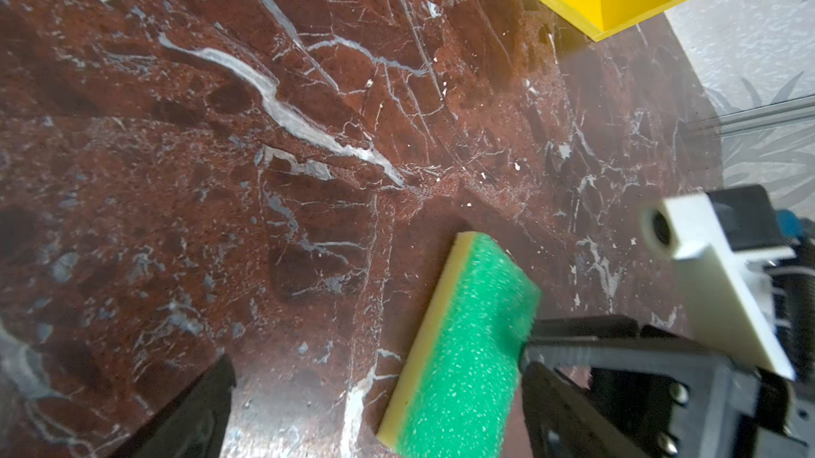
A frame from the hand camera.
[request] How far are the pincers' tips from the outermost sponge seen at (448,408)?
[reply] 3.5 in.
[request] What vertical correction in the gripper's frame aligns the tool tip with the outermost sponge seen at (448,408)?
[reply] Down: 2.8 in.
